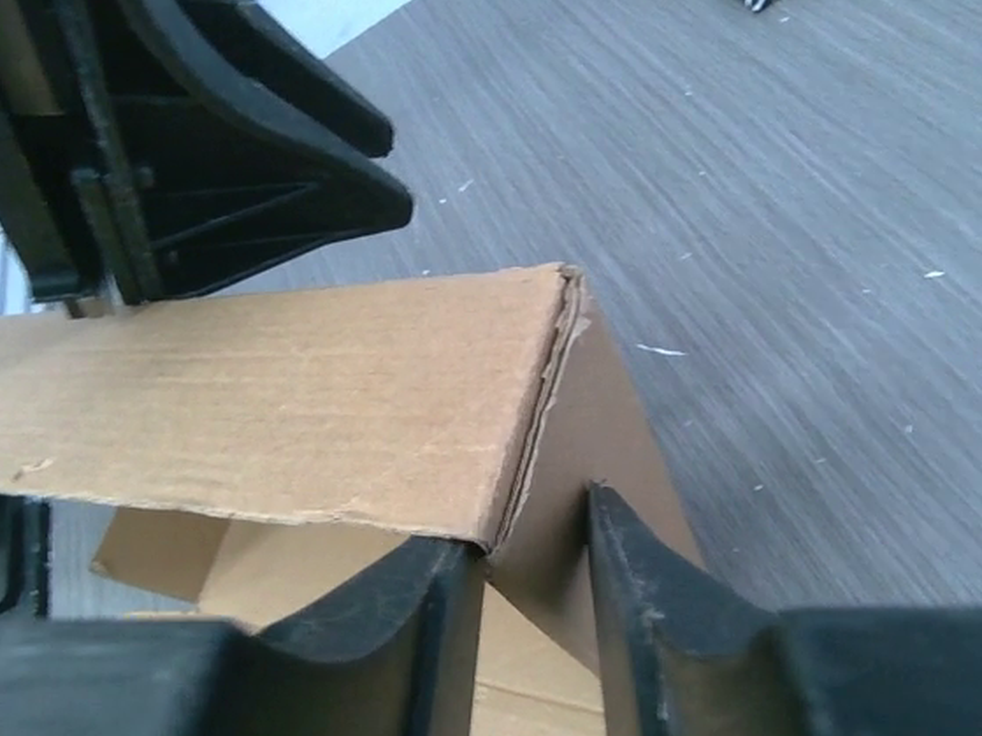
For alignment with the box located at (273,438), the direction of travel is left.
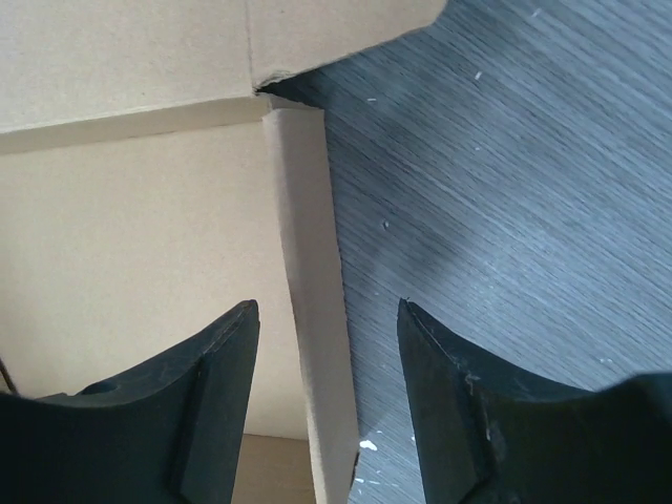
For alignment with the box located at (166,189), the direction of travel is left.
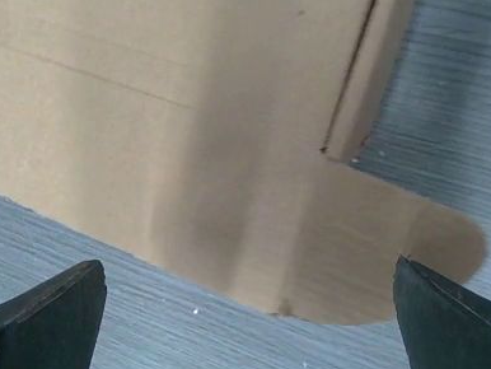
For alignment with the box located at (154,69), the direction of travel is left.
